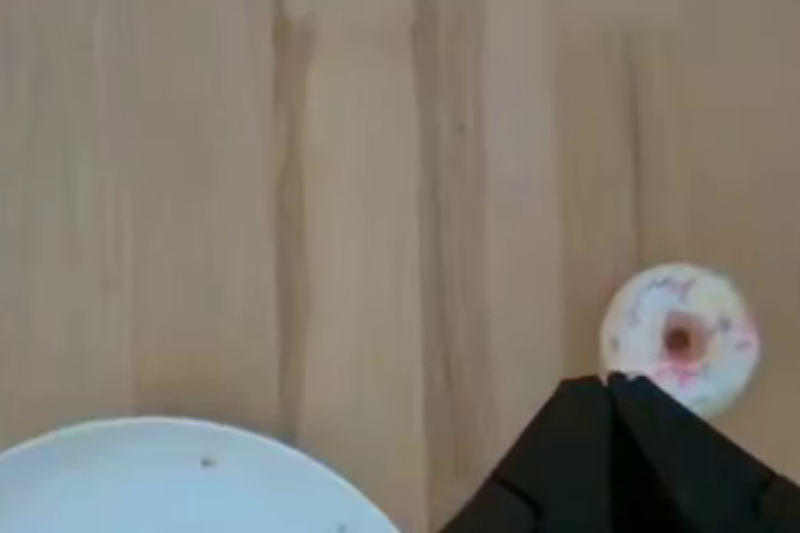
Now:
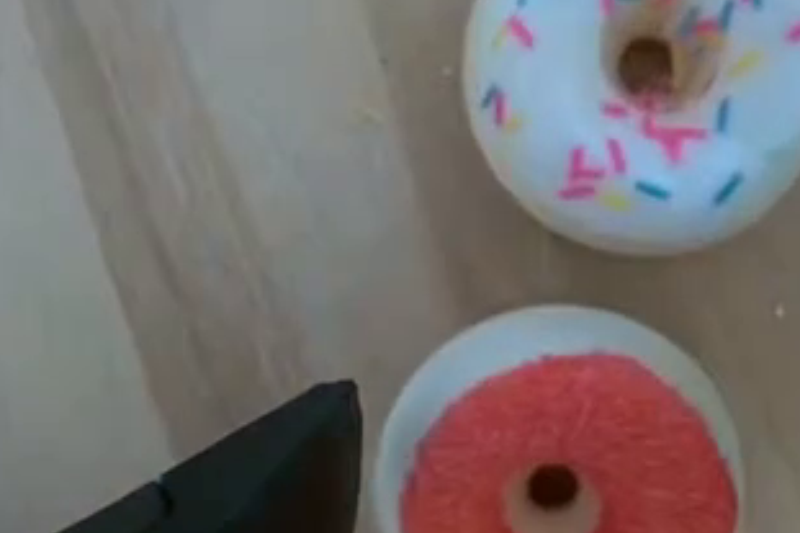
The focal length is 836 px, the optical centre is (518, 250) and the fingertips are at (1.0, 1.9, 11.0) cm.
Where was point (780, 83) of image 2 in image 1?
[730, 362]
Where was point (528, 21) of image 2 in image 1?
[636, 316]
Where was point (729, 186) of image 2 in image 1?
[703, 398]
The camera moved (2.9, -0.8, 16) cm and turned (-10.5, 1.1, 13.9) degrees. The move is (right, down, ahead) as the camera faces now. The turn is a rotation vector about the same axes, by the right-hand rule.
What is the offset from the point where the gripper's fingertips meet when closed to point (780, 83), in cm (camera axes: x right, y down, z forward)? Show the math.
Same point in image 1: (730, 362)
Lens distortion: small
Corrected for the turn = (730, 362) rotated by (10.5, -1.1, -13.9) degrees = (715, 158)
Disparity in y = 158 - 83 = 75 px
Pixels from centre = 158 - 250 = -92 px
Depth = (focal length * move down - pixels from centre * move ahead) / disparity = (836 * (-0.8) - (-92) * 16) / 75 = (-668.8 - (-1472)) / 75 = 803.2 / 75 = 10.7 cm
Right of the camera = (x - centre x) * depth / focal length = (780 - 518) * 10.7 / 836 = 3.4 cm
Down from the camera = (y - centre y) * depth / focal length = (83 - 250) * 10.7 / 836 = -2.1 cm
From the fingertips = (right, down, depth) - fingertips = (3.4, -2.1, 10.7) - (1.0, 1.9, 11.0) = (2.4, -4.0, -0.3) cm
Between the fingers? no
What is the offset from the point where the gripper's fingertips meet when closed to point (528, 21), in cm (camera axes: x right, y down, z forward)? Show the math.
Same point in image 1: (636, 316)
Lens distortion: small
Corrected for the turn = (636, 316) rotated by (10.5, -1.1, -13.9) degrees = (614, 135)
Disparity in y = 135 - 21 = 114 px
Pixels from centre = 135 - 250 = -115 px
Depth = (focal length * move down - pixels from centre * move ahead) / disparity = (836 * (-0.8) - (-115) * 16) / 114 = (-668.8 - (-1840)) / 114 = 1171.2 / 114 = 10.3 cm
Right of the camera = (x - centre x) * depth / focal length = (528 - 518) * 10.3 / 836 = 0.1 cm
Down from the camera = (y - centre y) * depth / focal length = (21 - 250) * 10.3 / 836 = -2.8 cm
From the fingertips = (right, down, depth) - fingertips = (0.1, -2.8, 10.3) - (1.0, 1.9, 11.0) = (-0.9, -4.7, -0.7) cm
Between the fingers? no
